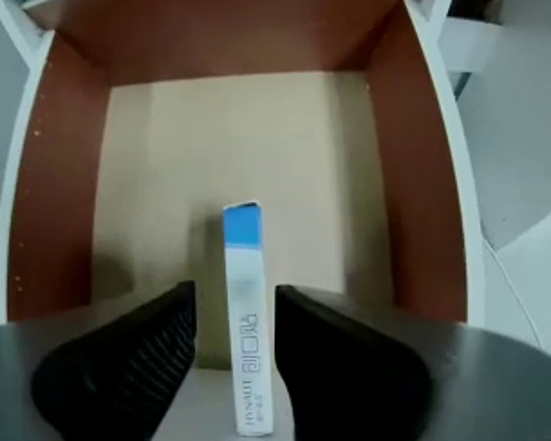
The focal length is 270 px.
true distance the point at <308, 6> to the point at <49, 125>: 214 mm
open drawer in view: Yep
camera range to the point at <9, 235>: 137 mm
